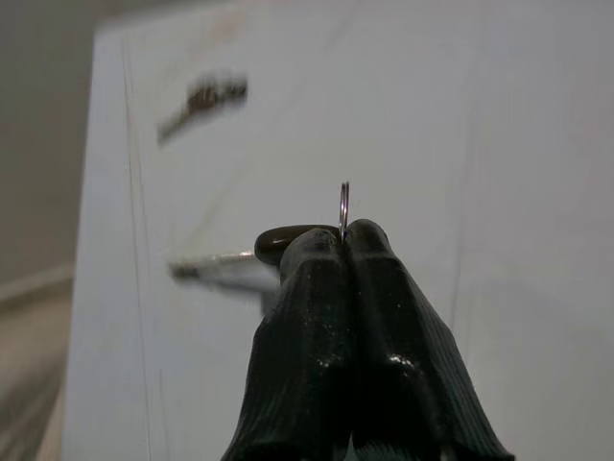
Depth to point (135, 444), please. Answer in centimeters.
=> Close to 11.3 cm.
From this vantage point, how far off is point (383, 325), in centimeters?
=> Approximately 6.2 cm.
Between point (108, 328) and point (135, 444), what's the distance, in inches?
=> 1.8 in or so.
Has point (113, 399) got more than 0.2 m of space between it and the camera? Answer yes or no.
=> no
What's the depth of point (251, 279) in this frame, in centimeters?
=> About 15.0 cm from the camera.
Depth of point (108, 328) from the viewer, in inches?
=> Looks like 5.7 in.
